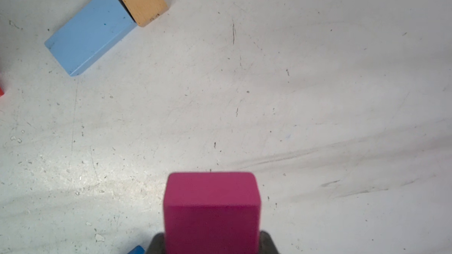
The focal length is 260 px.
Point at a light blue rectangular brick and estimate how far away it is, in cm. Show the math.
Location: (103, 23)
Endpoints: (58, 61), (122, 5)
Apparent size = sqrt((122 - 58)^2 + (61 - 5)^2) = 85 px
Actual size ≈ 5.9 cm
Distance from the camera = focal length * actual size / apparent size = 260 * 5.9 / 85 = 18.0 cm
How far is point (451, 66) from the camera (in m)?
0.212
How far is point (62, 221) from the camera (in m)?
0.218
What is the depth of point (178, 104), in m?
0.206
